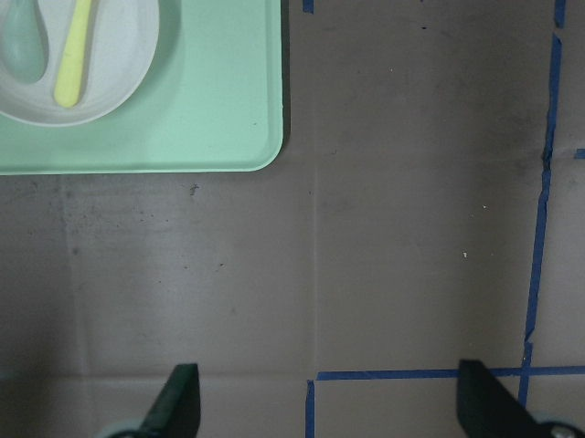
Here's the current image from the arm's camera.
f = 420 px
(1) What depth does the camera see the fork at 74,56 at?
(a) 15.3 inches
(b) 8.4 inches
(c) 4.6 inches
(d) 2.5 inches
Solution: (a) 15.3 inches
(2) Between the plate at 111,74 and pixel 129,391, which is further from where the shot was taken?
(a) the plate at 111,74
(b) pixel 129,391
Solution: (b) pixel 129,391
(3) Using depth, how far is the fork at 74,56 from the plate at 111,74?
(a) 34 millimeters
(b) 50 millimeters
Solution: (a) 34 millimeters
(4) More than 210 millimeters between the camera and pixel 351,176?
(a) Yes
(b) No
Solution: (a) Yes
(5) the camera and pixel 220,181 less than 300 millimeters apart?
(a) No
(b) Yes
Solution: (a) No
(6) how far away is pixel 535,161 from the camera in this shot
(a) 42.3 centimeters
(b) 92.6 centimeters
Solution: (a) 42.3 centimeters
